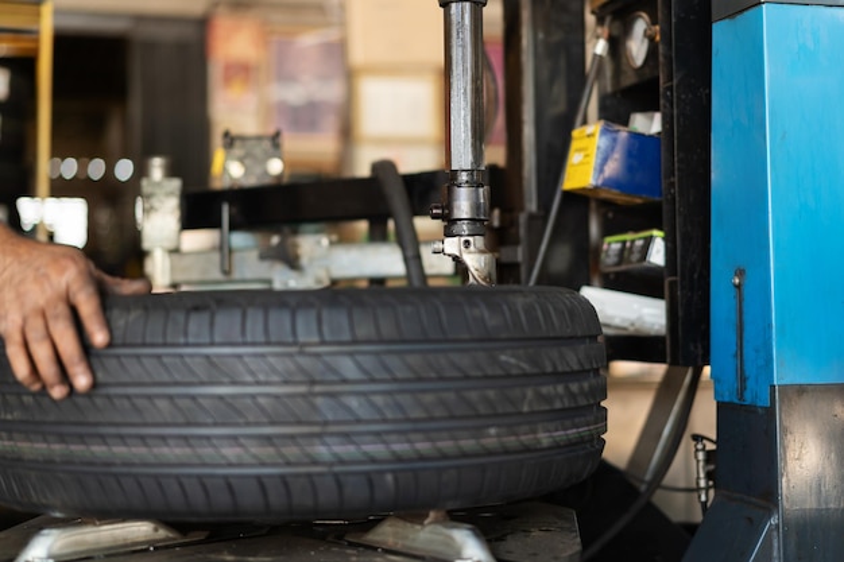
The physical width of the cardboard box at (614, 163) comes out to 13 cm.
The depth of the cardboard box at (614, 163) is 226 cm.
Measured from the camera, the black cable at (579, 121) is 240 cm away.
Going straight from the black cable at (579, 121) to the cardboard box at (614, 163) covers 16 cm.
